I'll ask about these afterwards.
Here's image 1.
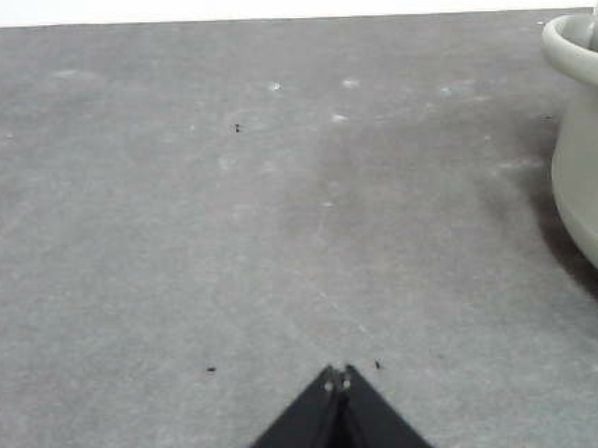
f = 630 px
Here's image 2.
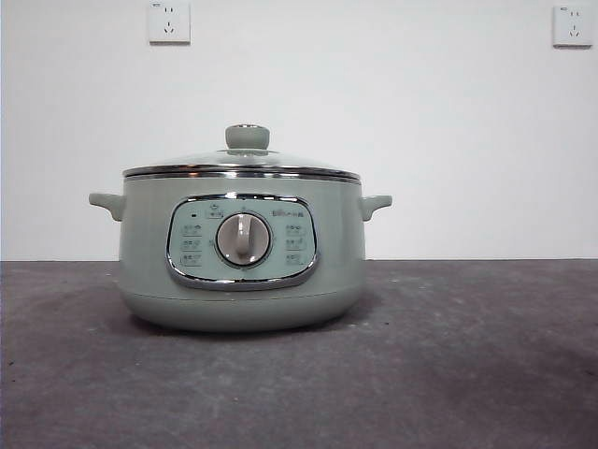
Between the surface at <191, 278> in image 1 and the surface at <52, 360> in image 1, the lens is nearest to the surface at <52, 360> in image 1.
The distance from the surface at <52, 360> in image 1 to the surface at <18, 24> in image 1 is 21 in.
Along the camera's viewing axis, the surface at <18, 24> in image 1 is 28 in out.
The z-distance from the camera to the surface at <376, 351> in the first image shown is 11 in.
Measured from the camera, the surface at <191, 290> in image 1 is 13 in away.
